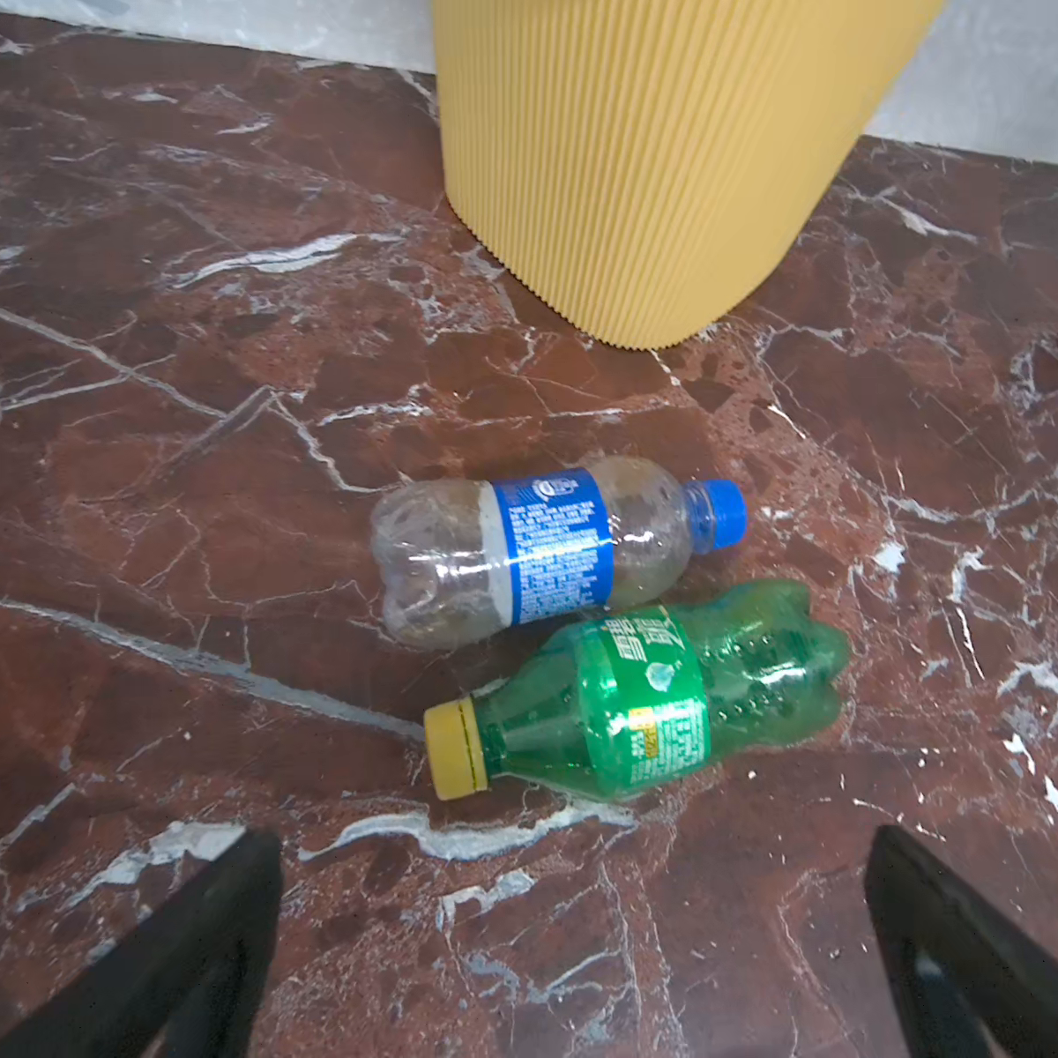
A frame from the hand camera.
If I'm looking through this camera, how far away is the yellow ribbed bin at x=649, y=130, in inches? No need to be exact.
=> ~9in.
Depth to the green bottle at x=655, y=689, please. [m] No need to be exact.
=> ~0.20m.
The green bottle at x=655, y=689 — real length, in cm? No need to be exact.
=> ~16cm.
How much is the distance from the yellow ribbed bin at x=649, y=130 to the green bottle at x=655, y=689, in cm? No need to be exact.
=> ~20cm.
